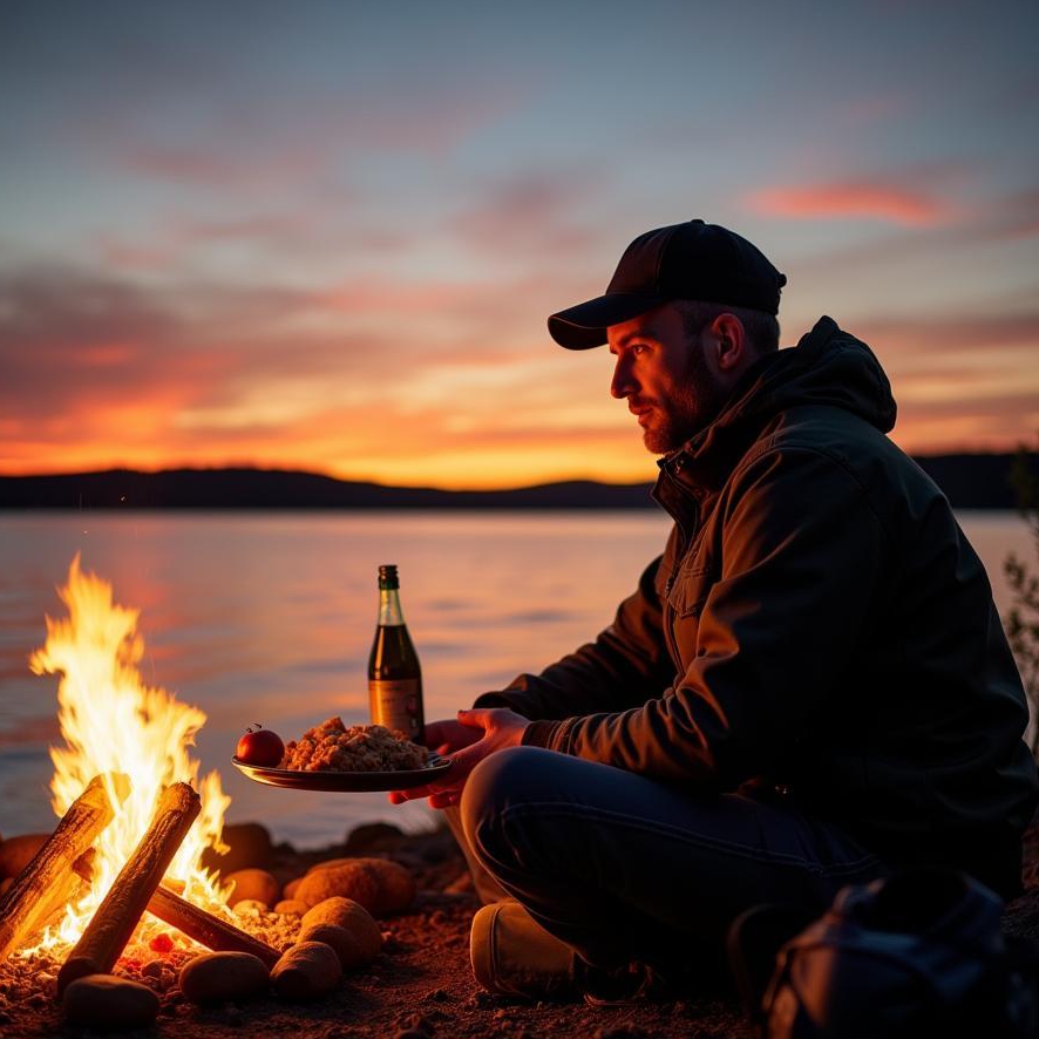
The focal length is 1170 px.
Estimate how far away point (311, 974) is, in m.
4.309
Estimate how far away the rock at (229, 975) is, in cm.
413.3
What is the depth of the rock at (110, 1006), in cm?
375.6
